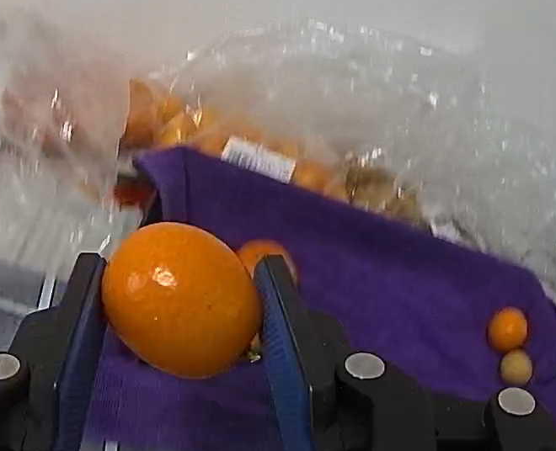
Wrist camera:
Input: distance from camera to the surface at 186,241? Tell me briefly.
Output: The z-distance from the camera to the surface at 186,241 is 11 centimeters.
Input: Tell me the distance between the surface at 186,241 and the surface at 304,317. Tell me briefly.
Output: Between the surface at 186,241 and the surface at 304,317, the distance is 3 centimeters.
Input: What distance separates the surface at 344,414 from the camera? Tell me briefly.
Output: The estimated depth of the surface at 344,414 from the camera is 8 centimeters.
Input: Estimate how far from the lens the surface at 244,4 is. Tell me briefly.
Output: The camera sees the surface at 244,4 at a depth of 43 centimeters.
